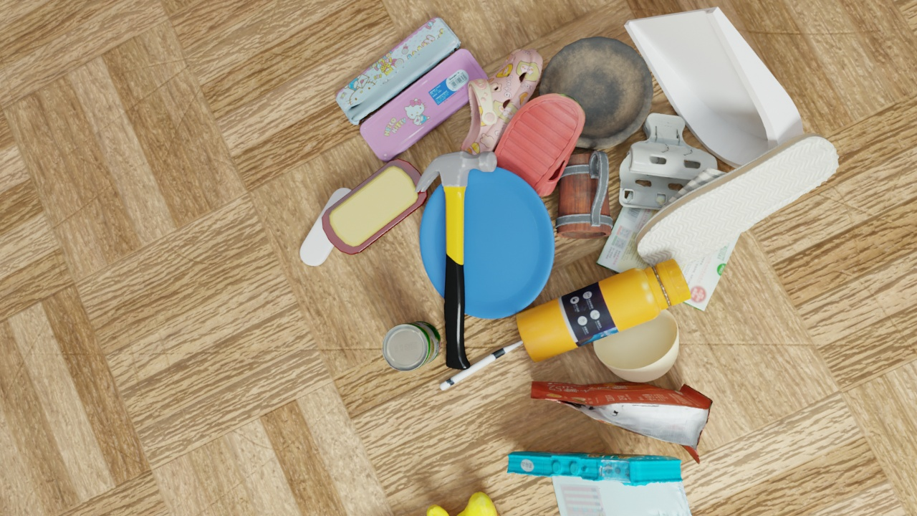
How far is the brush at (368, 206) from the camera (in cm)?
100.6
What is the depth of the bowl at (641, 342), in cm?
93.2
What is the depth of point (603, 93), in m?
0.94
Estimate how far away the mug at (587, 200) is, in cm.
94.3
